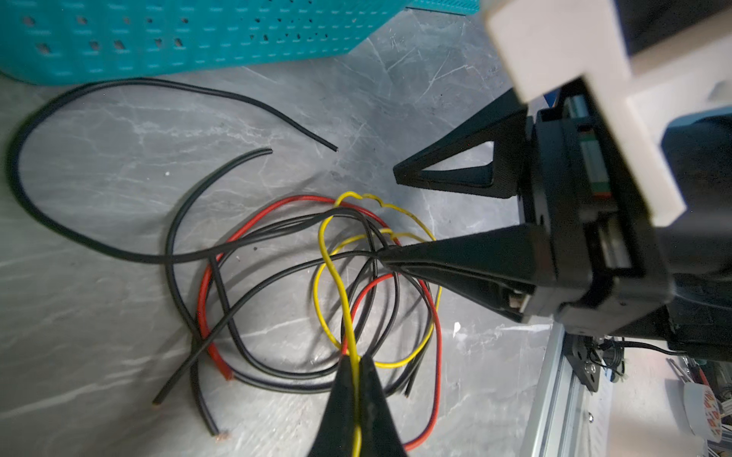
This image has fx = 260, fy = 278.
I need the actual distance from the point at <64, 95> to the point at <139, 145>, not the on-screen one. Report lengths in meters. Number only.
0.031

Which has more distance from the camera: the point at <526, 246> or the point at <461, 437>?
point at <461, 437>

quick q: the point at <582, 35> under 0.14 m from the cam? Answer yes or no.
yes

Let me know how far beyond the point at <64, 95> the point at <435, 303> sits along the viewing direction. Report lengths in meters. Number only.
0.093

